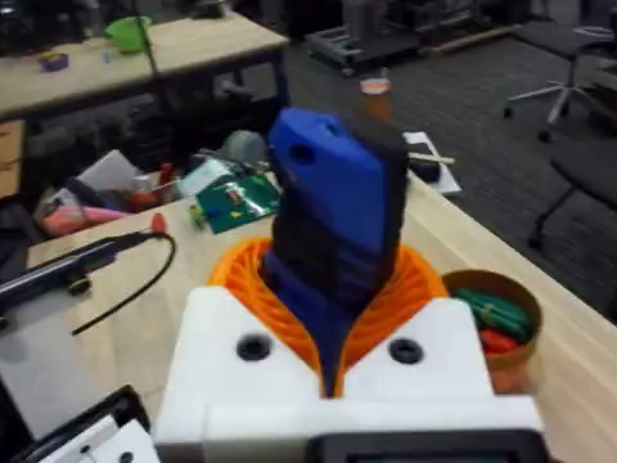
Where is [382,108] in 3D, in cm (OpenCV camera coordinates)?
(23.6, -39.2, 149.1)

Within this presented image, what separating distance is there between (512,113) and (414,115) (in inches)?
25.94

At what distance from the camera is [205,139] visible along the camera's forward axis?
8.158 ft

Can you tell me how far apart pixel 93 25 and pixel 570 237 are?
14.944ft

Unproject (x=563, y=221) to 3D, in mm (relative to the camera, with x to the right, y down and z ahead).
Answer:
(1241, -47, 2271)

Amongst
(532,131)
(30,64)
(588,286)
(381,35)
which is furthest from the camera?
(381,35)

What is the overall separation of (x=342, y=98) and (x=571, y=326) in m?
3.253

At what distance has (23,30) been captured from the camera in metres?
2.573

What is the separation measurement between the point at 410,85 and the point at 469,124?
2.778 ft

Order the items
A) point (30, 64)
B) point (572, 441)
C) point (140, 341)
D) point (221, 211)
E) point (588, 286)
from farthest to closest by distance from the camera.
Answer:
point (30, 64) → point (588, 286) → point (221, 211) → point (140, 341) → point (572, 441)

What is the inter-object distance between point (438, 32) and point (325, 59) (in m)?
1.153

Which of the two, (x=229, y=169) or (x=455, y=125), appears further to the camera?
(x=455, y=125)

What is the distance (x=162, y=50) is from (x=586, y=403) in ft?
7.924

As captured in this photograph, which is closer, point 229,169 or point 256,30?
point 229,169

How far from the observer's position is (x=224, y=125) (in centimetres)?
248.1

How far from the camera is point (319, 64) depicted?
4.407 meters

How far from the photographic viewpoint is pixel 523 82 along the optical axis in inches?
142.49

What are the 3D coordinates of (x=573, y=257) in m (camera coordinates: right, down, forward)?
(1.177, 0.117, 2.071)

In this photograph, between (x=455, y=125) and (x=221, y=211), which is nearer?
(x=221, y=211)

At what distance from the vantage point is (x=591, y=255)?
6.804 feet

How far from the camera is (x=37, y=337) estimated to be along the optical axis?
0.382 metres

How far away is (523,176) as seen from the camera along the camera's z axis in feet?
8.498

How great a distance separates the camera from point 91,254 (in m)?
0.418
